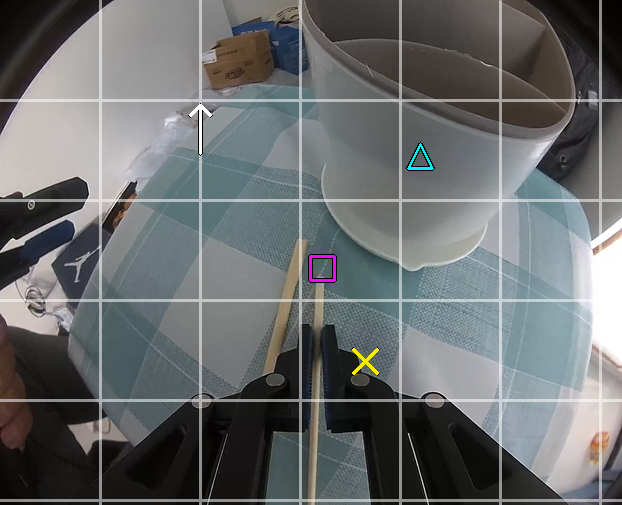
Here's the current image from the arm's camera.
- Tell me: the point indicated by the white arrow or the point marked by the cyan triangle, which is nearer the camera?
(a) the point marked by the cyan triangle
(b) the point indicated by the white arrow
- a
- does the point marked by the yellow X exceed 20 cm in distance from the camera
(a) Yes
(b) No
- b
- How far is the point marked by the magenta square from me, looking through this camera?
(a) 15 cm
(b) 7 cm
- a
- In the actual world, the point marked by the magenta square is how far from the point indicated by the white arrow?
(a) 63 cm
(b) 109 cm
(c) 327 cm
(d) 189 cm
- b
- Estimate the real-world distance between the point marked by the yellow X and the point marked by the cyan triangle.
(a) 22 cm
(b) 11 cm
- b
